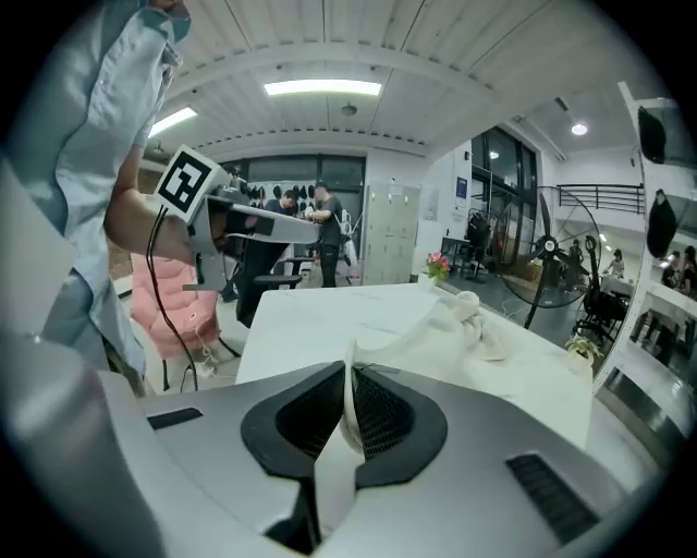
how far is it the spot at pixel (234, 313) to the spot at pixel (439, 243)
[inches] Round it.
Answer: roughly 135 in
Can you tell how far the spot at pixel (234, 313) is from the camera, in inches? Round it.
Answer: It's 67 in away.
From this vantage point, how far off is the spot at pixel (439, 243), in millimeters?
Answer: Looks like 2815 mm.
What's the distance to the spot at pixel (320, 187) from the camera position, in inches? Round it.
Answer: Maybe 83 in.
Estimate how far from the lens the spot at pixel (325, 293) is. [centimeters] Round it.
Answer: 54 cm, roughly.
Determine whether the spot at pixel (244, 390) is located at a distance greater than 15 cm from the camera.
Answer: No
